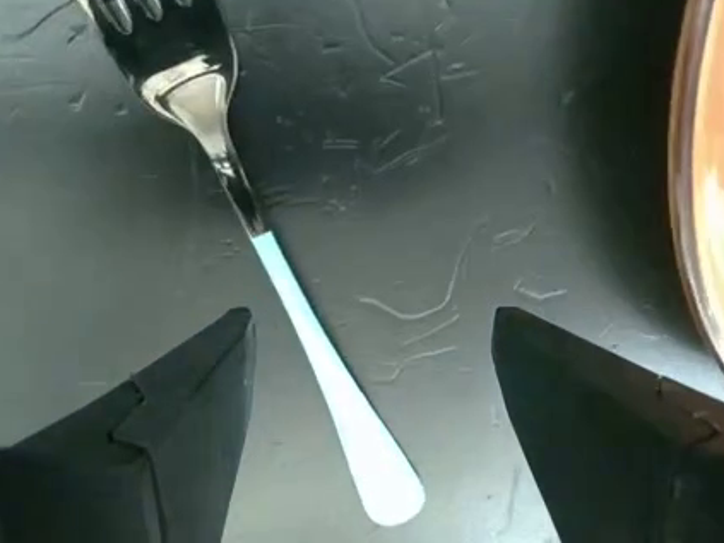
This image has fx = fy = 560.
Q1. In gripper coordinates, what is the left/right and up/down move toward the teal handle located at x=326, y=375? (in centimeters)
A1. 1.1 to the left, 3.6 down

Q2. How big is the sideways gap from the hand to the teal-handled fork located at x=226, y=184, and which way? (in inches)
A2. 1.4 to the left

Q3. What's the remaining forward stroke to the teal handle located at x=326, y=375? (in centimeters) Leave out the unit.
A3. 4.0

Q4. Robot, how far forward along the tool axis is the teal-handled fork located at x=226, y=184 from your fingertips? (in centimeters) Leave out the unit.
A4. 3.6

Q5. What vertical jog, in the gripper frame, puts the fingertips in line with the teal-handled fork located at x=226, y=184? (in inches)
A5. 0.8 up

